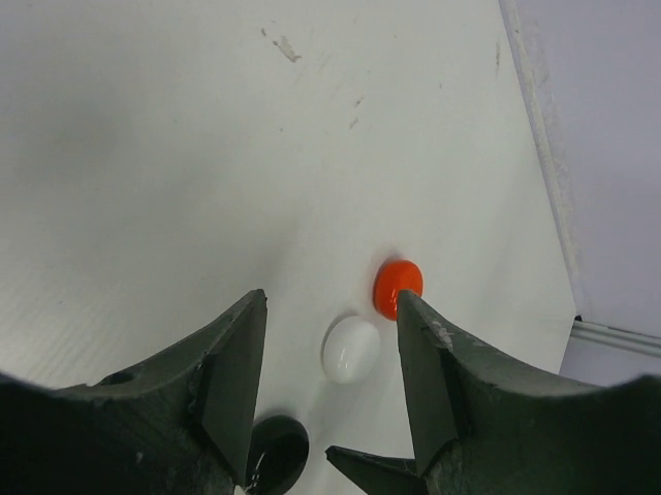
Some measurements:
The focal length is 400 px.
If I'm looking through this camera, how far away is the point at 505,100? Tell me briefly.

The point at 505,100 sits about 17.7 inches away.

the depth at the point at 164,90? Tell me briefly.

Close to 7.1 inches.

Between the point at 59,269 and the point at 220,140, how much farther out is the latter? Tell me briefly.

1.7 inches farther.

